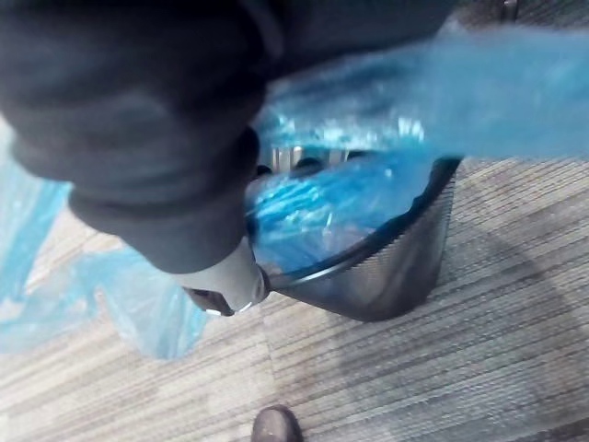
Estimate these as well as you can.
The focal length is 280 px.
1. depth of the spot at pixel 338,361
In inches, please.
15.6 inches
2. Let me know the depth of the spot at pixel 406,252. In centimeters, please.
18.2 centimeters
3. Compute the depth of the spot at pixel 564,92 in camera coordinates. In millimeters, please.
62 millimeters
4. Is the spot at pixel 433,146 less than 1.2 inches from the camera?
no
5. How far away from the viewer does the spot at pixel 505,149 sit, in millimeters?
75 millimeters
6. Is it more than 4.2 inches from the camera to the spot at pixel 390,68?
no
